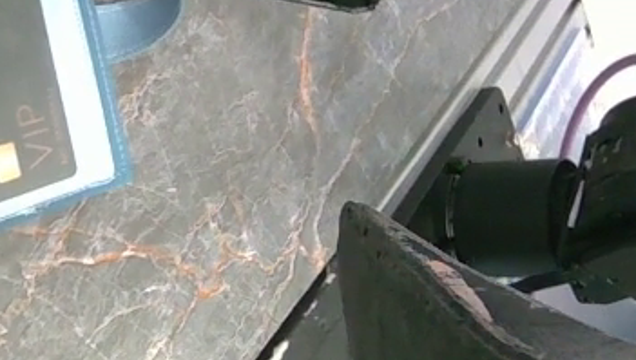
pixel <530, 69> distance from lens: 0.591 m
nearer the camera, pixel <55, 261> or pixel <604, 107>: pixel <55, 261>
distance pixel <530, 69> to pixel <555, 257>: 0.217 m
depth of pixel <607, 20>: 0.695 m
camera-to-pixel <173, 351> distance: 0.291 m
